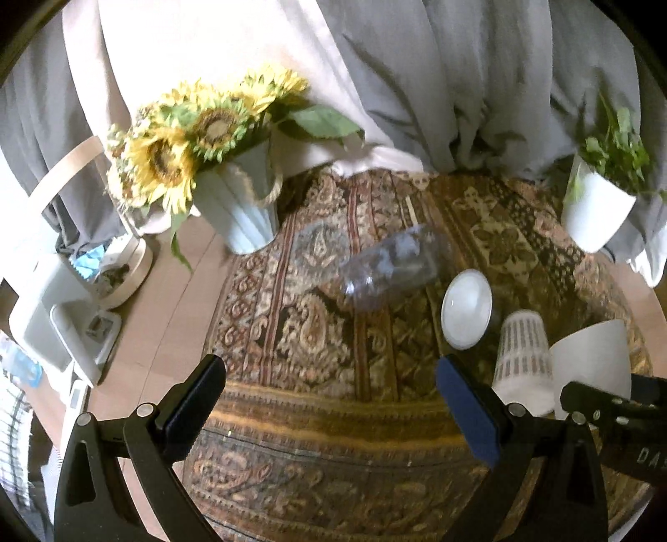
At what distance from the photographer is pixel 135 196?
21.1cm

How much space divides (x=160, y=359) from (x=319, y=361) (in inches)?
9.01

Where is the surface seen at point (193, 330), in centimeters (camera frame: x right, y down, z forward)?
(-18.8, 6.5, 31.4)

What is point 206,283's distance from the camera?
367 mm

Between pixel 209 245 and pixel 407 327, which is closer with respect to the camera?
pixel 407 327

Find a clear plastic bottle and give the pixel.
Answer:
(392,267)

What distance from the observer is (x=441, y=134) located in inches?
13.05

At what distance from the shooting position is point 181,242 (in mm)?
461

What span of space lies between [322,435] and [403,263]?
18.9cm

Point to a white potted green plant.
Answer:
[600, 204]

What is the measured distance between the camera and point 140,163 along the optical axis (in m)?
0.190

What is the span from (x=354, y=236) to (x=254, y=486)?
13.71 inches

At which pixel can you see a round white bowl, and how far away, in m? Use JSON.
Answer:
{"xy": [466, 308], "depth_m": 0.231}

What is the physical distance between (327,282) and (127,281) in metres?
0.379

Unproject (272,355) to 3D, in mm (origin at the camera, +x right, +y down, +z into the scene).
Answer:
(-64, 80, 275)

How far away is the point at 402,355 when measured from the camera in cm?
25.2

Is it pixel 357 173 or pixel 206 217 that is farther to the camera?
pixel 357 173

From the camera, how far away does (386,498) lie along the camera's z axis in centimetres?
16.3

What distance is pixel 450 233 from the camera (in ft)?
1.158

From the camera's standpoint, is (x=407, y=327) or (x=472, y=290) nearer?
(x=472, y=290)
